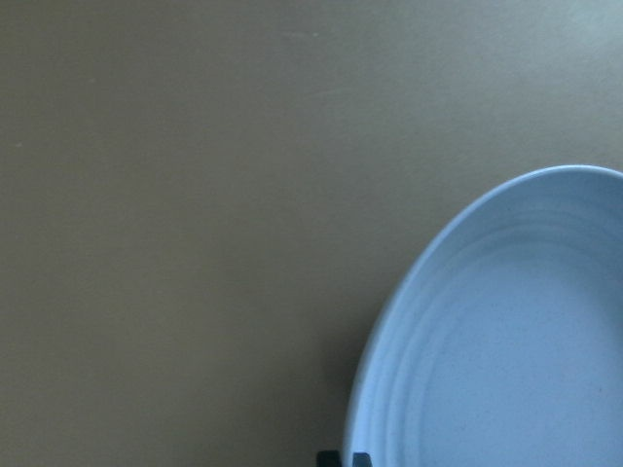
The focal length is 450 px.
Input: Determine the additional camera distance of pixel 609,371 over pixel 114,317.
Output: 4.1 cm
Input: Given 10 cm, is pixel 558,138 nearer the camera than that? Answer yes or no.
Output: no
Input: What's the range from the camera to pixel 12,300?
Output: 15.9 cm
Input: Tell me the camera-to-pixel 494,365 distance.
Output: 19.3 cm
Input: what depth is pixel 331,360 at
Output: 18.6 cm
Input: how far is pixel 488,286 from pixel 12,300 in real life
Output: 18.2 cm
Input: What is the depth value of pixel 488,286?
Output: 19.0 cm
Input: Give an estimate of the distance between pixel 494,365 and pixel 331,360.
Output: 7.0 cm
